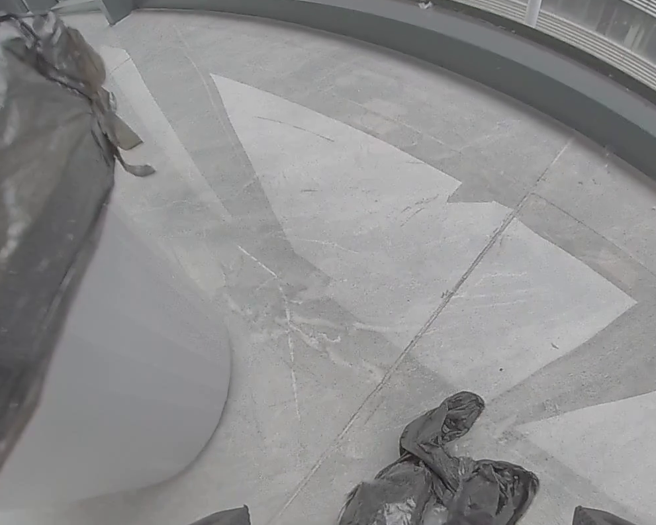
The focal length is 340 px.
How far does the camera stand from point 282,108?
0.40m

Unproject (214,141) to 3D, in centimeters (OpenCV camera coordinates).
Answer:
(-13.5, -14.4, 41.2)

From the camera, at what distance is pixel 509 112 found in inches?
12.15

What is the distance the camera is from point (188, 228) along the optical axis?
0.36 metres

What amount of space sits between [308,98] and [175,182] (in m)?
0.18

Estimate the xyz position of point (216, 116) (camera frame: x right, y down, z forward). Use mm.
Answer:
(-145, -187, 438)

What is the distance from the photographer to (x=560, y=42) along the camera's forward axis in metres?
0.28

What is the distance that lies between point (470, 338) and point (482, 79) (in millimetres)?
277

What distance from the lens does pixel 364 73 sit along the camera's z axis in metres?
0.39

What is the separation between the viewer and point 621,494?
0.524 feet

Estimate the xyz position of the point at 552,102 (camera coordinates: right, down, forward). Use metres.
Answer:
(0.204, -0.166, 0.282)

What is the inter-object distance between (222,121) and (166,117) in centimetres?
11.9

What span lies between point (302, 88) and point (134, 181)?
9.37 inches

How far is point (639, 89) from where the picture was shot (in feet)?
0.78

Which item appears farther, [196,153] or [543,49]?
[196,153]

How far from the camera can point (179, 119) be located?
466 mm

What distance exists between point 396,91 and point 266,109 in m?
0.15

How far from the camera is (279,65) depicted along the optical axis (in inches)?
17.77

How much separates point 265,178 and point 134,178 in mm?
210
